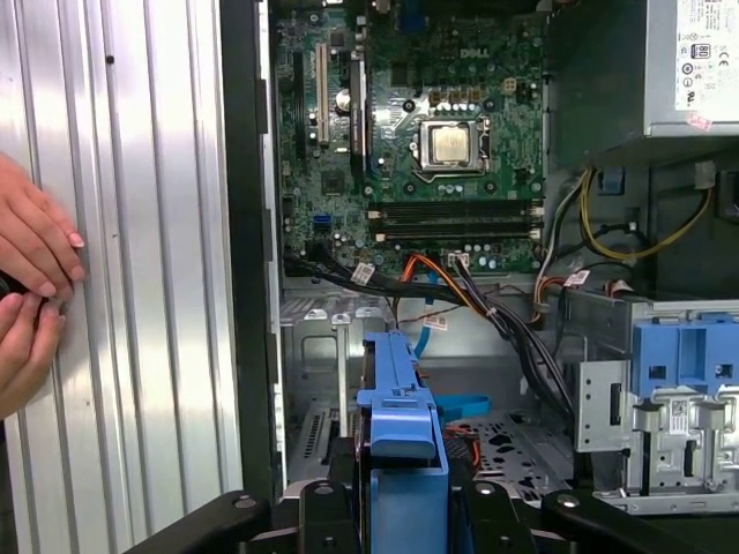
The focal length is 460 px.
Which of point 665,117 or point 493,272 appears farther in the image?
point 493,272

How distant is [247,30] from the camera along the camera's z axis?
262 millimetres

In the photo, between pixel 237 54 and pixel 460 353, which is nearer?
pixel 237 54

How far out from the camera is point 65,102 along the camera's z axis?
43.6 cm

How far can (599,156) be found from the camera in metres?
0.358

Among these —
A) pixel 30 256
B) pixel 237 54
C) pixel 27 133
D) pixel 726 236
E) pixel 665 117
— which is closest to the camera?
pixel 237 54

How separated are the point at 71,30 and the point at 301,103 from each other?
235 mm

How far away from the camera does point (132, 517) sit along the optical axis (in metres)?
0.472

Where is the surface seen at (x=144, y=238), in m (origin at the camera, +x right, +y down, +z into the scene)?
(-0.219, -0.045, 0.448)

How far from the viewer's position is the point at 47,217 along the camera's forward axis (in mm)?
424

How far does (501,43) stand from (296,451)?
402 millimetres

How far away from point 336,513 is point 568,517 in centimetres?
5.5

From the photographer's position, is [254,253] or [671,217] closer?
[254,253]

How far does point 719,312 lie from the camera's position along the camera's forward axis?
291 mm

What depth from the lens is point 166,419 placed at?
463 mm

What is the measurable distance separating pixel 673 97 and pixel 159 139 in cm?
42.4

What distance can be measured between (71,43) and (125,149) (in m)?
0.110

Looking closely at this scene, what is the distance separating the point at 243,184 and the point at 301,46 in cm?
21.3

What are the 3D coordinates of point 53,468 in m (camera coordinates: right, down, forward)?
(-0.324, 0.190, 0.466)

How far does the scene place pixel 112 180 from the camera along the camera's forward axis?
1.456 ft

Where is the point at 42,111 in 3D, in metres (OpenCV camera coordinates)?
(-0.314, -0.166, 0.436)

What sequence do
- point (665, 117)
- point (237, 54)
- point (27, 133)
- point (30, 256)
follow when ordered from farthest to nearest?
point (27, 133) > point (30, 256) > point (665, 117) > point (237, 54)

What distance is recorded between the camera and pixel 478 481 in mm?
121
